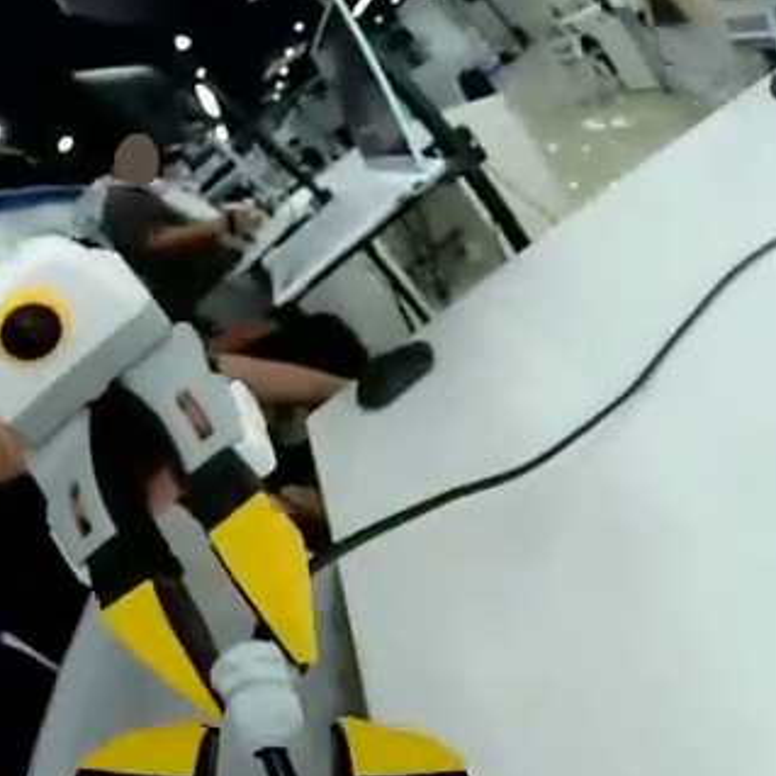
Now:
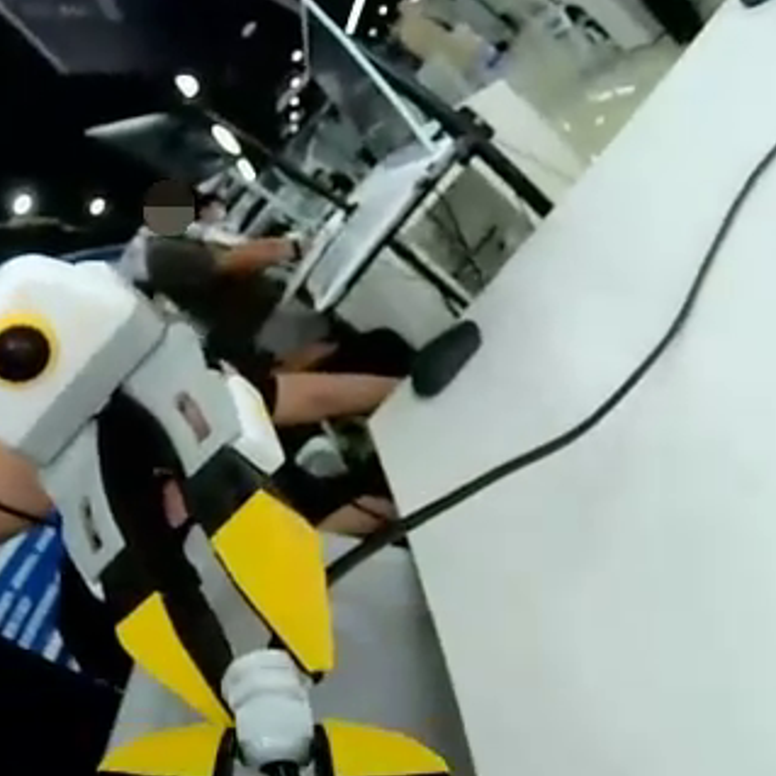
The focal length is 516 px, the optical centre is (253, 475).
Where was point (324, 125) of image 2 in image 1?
[307, 99]
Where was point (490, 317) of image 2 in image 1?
[445, 342]
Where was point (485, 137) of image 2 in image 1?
[476, 161]
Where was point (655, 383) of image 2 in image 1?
[599, 445]
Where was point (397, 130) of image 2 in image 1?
[388, 132]
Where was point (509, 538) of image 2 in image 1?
[436, 563]
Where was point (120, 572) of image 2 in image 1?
moved
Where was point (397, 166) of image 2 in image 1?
[382, 170]
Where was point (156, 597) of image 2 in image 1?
moved
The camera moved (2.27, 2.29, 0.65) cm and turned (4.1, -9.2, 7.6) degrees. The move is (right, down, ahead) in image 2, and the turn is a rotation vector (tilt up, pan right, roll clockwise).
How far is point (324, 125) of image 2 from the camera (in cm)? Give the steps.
In image 1: (307, 99)
Lens distortion: too large to triangulate
Depth: about 449.2 cm
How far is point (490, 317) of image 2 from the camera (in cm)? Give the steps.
In image 1: (445, 342)
Lens distortion: too large to triangulate
Depth: about 49.4 cm
